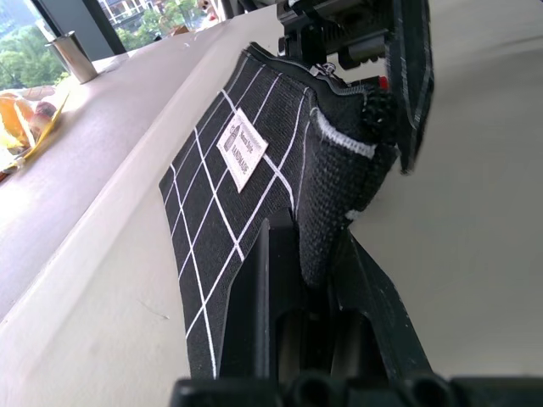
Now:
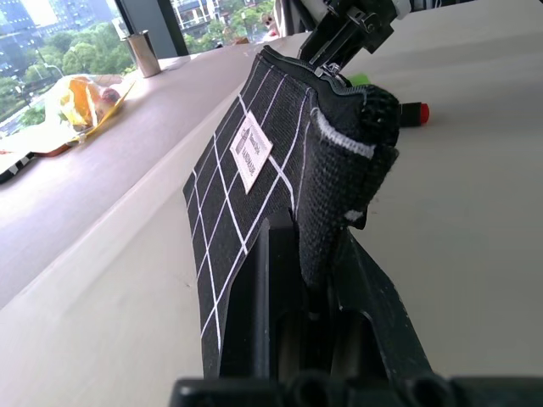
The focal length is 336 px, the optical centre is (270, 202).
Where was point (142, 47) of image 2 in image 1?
[72, 51]
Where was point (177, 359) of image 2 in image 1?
hidden
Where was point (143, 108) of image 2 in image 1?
[85, 119]
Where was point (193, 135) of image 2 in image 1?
[144, 142]
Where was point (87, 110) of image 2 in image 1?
[21, 130]
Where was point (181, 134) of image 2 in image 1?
[131, 142]
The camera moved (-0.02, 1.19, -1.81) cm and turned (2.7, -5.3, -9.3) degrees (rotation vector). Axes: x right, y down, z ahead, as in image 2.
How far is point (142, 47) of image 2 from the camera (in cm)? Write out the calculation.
Same point in image 1: (72, 51)
Lens distortion: small
Corrected for the turn = (72, 51) rotated by (-2.7, 5.3, 9.3) degrees = (139, 50)
Shift in x = 139 − 142 = -3 px, too small to triangulate
Estimated depth ≈ 64.5 cm
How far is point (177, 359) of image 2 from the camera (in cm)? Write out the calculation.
Same point in image 1: hidden, so can't triangulate
Estimated depth ≈ 14.4 cm
